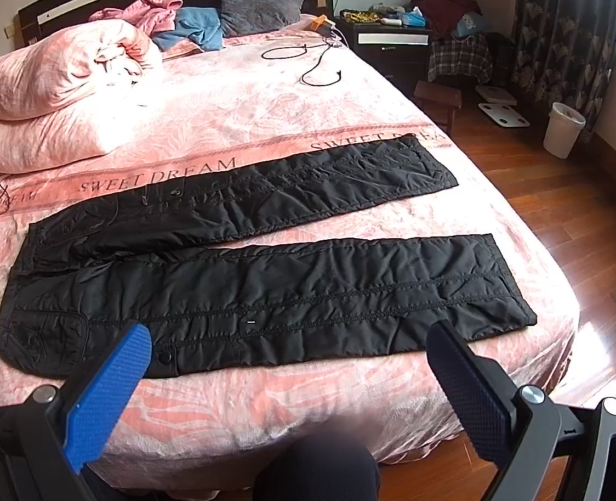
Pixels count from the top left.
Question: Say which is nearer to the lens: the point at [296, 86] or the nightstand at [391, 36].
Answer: The point at [296, 86].

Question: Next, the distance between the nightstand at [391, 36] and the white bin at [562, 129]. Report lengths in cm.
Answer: 114.9 cm.

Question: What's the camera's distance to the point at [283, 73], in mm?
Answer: 1093 mm.

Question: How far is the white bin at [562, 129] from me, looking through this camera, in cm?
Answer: 145.0 cm.

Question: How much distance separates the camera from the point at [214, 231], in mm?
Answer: 557 mm.

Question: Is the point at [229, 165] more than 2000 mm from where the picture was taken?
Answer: Nope.

